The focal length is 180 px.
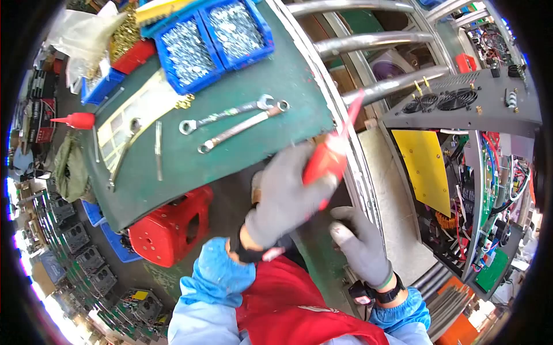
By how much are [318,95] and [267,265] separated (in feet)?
1.62

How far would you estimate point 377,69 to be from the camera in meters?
0.95

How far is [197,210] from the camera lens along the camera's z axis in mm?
913

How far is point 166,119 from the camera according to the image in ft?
1.03

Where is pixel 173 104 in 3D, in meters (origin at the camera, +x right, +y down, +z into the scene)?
(-0.222, -0.137, 0.310)

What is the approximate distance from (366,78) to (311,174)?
59.4 cm

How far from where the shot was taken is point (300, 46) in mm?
328

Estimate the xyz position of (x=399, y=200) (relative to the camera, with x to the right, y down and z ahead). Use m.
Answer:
(0.336, 0.087, 0.401)

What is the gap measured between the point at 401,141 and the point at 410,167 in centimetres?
7.0

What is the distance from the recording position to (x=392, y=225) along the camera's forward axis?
1.353ft

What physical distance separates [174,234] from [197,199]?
1.022ft

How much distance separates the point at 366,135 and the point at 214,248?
0.38 metres

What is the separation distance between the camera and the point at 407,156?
13.02 inches

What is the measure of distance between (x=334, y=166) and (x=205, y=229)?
0.97 metres

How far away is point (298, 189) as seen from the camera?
20.2cm

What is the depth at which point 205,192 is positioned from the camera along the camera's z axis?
41.72 inches

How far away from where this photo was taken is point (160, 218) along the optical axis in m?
0.65

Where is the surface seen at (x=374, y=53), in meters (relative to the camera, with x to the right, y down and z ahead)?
(0.556, -0.669, 0.746)

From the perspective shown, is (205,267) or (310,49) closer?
(205,267)

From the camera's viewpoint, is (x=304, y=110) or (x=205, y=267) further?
(x=304, y=110)
